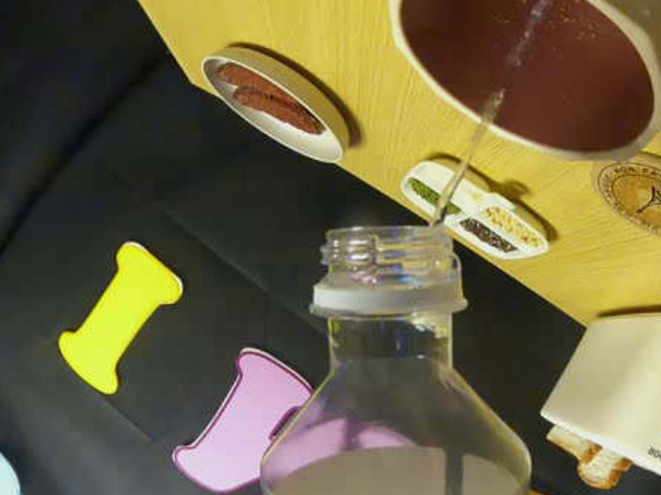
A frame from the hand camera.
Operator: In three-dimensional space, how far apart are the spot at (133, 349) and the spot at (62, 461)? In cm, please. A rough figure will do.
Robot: 34
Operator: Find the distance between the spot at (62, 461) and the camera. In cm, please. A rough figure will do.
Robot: 82
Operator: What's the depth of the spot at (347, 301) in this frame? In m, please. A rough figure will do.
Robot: 0.10
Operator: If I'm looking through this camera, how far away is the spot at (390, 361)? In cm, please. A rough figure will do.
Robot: 10
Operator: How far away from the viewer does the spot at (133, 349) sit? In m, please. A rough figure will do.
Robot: 0.83
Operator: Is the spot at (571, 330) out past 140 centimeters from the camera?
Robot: no
